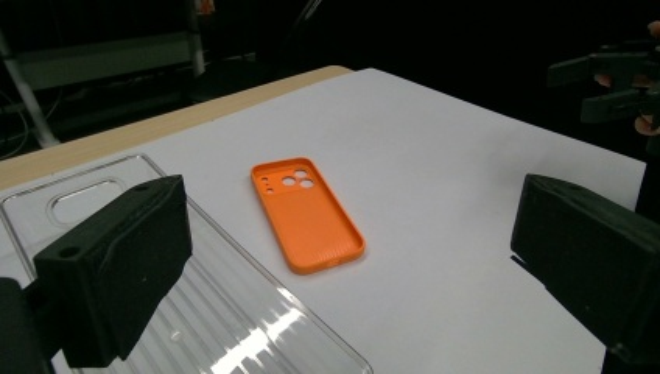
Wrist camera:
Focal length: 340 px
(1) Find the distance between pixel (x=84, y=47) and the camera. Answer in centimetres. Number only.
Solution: 139.4
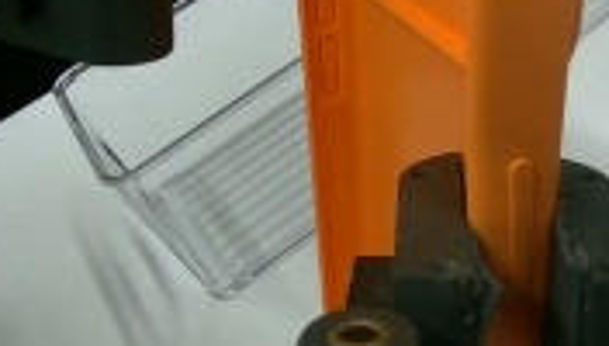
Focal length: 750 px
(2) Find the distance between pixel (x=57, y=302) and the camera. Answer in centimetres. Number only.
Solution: 35.4
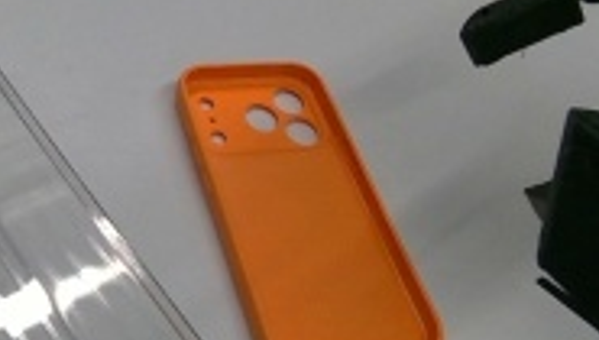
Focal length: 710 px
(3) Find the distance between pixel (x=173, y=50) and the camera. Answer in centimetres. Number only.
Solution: 35.2
